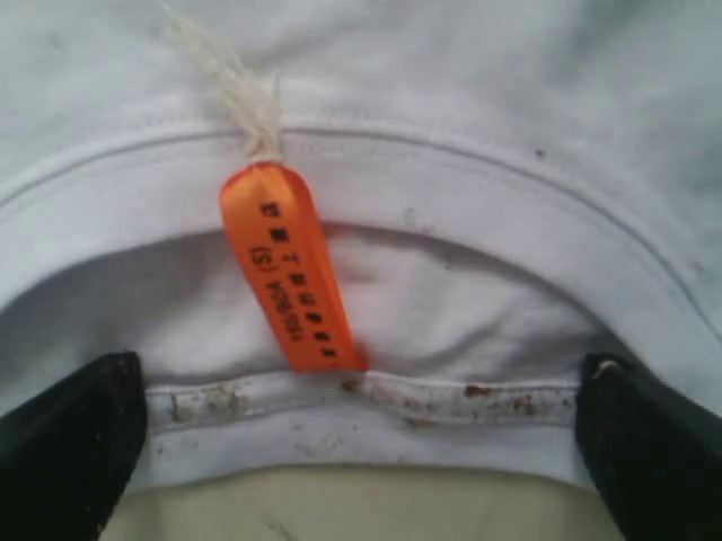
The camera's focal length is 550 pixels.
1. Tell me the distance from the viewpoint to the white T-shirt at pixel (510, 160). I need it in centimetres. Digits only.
10.7
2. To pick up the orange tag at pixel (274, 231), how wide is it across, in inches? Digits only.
0.6
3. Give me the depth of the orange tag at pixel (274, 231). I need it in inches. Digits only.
3.7
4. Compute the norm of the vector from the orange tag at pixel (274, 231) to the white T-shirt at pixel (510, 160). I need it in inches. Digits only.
1.9
